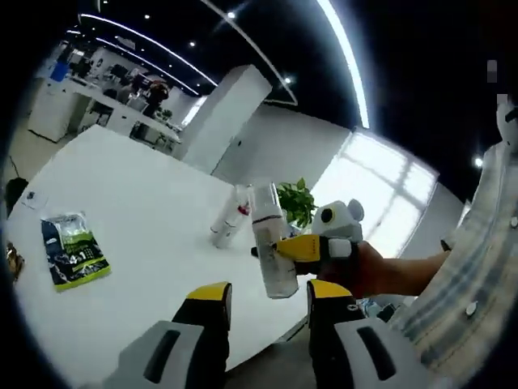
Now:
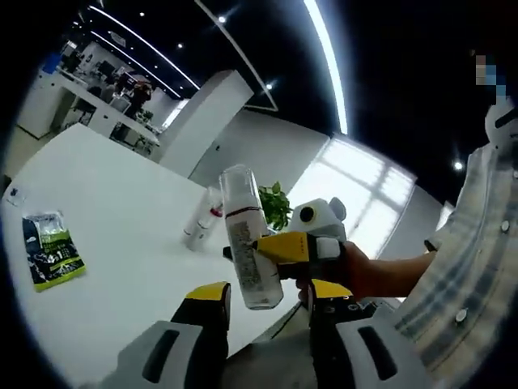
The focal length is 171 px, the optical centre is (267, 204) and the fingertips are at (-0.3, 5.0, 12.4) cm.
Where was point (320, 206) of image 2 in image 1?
[339, 208]
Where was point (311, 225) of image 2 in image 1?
[330, 225]
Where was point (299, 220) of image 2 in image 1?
[320, 221]
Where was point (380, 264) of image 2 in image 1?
[394, 263]
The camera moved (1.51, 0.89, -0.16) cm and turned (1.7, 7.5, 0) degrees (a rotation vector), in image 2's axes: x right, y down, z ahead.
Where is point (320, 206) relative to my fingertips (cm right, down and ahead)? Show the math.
Same point in image 1: (339, 208)
Lens distortion: small
Without the rotation = (339, 208) rotated by (-1.7, -7.5, 0) degrees = (314, 213)
Shift in y = 213 - 206 = 7 px, too small to triangulate
Depth ~ 22.9 cm
Right of the camera ~ 7.4 cm
Down from the camera ~ 0.2 cm
Offset = (right, down, depth) - fingertips = (7.4, 0.2, 22.9) - (-0.3, 5.0, 12.4) = (7.7, -4.8, 10.5) cm
If I closed now, would that point be between the fingertips? no
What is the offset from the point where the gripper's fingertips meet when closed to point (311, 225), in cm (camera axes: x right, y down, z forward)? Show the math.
Same point in image 1: (330, 225)
Lens distortion: small
Without the rotation = (330, 225) rotated by (-1.7, -7.5, 0) degrees = (306, 229)
Shift in x = 306 - 311 = -5 px, too small to triangulate
Depth ~ 22.3 cm
Right of the camera ~ 5.9 cm
Down from the camera ~ 2.8 cm
Offset = (right, down, depth) - fingertips = (5.9, 2.8, 22.3) - (-0.3, 5.0, 12.4) = (6.2, -2.2, 9.9) cm
If I closed now, would that point be between the fingertips? no
